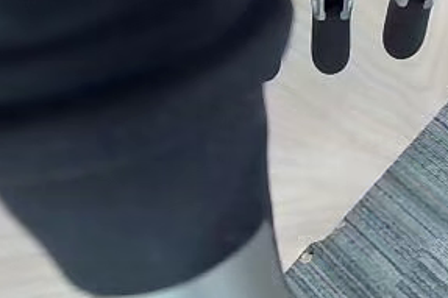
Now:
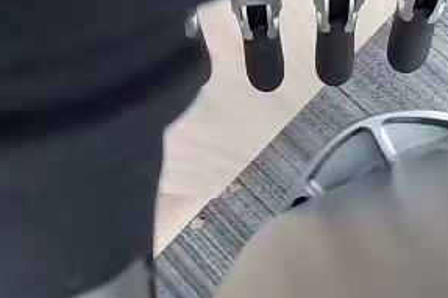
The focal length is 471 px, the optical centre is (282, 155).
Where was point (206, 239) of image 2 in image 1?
[316, 273]
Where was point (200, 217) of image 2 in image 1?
[309, 252]
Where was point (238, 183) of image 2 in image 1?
[344, 221]
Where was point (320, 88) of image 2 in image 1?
[422, 123]
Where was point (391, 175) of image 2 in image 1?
moved
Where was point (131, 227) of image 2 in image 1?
on the gripper
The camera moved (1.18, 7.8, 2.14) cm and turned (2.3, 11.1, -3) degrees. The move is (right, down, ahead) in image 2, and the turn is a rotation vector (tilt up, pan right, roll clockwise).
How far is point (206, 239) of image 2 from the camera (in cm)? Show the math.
In image 1: (316, 273)
Lens distortion: small
Without the rotation = (316, 273) rotated by (-2.3, -11.1, 3) degrees = (217, 293)
Disparity in y = 293 - 239 = 54 px
Pixels from centre = 293 - 155 = 138 px
Depth = (focal length * move down - pixels from centre * move ahead) / disparity = (471 * 7.8 - 138 * 2.14) / 54 = (3673.8 - 295.32) / 54 = 3378.48 / 54 = 62.6 cm
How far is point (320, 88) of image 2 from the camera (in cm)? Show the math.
In image 1: (422, 123)
Lens distortion: small
Without the rotation = (422, 123) rotated by (-2.3, -11.1, 3) degrees = (328, 148)
Disparity in y = 148 - 88 = 60 px
Pixels from centre = 148 - 155 = -7 px
Depth = (focal length * move down - pixels from centre * move ahead) / disparity = (471 * 7.8 - (-7) * 2.14) / 60 = (3673.8 - (-14.98)) / 60 = 3688.78 / 60 = 61.5 cm
